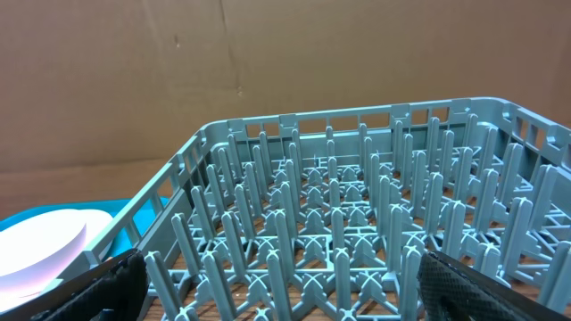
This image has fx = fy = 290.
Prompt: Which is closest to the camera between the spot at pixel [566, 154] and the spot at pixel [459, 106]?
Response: The closer one is the spot at pixel [566, 154].

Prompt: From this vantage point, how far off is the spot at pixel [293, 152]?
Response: About 45.9 cm.

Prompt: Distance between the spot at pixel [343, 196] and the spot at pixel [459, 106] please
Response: Approximately 24.0 cm.

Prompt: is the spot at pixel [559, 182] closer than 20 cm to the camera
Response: No

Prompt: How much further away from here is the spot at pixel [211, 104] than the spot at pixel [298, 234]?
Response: Around 24.1 cm, I think.

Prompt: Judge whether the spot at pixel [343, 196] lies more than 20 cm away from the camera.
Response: Yes

